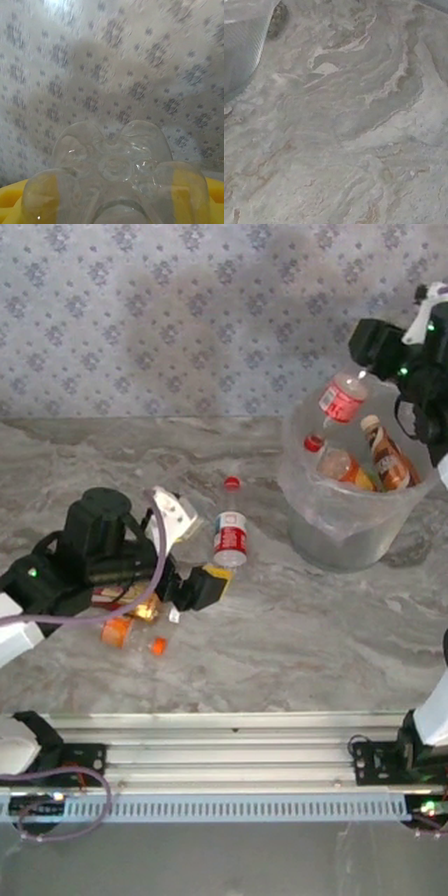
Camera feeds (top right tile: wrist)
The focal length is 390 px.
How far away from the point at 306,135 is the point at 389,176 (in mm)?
102

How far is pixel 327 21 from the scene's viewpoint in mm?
582

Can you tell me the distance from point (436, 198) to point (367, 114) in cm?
12.3

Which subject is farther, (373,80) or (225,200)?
(373,80)

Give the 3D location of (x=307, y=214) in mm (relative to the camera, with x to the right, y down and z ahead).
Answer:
(-30, 104, 400)

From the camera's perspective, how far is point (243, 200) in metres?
0.387

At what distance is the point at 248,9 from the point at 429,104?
1.019 ft

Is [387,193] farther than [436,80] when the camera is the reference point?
No

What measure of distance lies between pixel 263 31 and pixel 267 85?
0.090 m

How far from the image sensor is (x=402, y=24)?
0.624 m

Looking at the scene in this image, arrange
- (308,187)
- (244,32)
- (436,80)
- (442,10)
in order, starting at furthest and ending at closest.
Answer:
(442,10) > (436,80) > (308,187) > (244,32)

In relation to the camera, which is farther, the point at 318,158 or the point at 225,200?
the point at 318,158

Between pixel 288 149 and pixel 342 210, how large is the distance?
0.088 m

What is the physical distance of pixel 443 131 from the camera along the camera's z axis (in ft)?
1.697

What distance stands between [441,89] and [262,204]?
0.988 ft

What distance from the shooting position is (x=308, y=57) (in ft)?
1.732

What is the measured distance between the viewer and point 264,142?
0.433 meters

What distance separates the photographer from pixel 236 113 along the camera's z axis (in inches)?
17.47

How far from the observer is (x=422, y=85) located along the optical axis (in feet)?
1.821

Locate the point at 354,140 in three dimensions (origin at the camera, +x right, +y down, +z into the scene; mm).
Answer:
(20, 33, 470)

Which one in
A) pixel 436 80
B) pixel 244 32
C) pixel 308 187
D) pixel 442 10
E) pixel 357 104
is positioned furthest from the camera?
pixel 442 10

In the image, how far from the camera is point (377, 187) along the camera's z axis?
0.442 metres

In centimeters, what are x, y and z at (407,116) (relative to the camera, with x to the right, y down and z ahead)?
(8.8, 0.5, 51.5)
